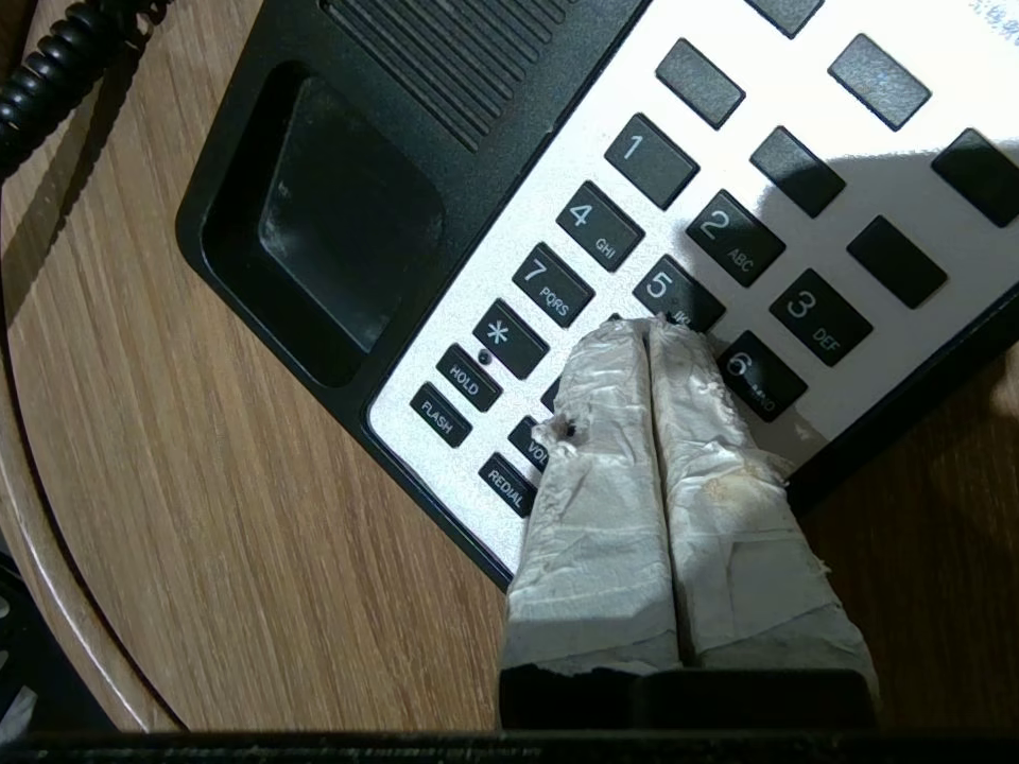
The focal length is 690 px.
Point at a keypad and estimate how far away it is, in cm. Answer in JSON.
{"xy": [730, 239], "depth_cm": 12.2}
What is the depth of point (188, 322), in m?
0.20
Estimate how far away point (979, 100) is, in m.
0.10
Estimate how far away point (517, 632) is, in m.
0.07
